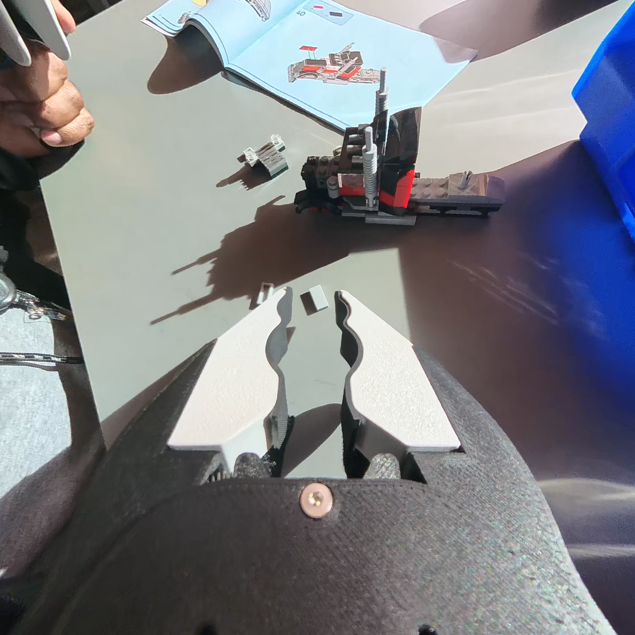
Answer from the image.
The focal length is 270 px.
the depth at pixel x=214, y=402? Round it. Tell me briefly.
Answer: Approximately 0.07 meters.
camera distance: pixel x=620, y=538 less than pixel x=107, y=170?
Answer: Yep
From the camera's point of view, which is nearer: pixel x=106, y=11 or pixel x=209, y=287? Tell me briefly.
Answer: The nearer one is pixel x=209, y=287.
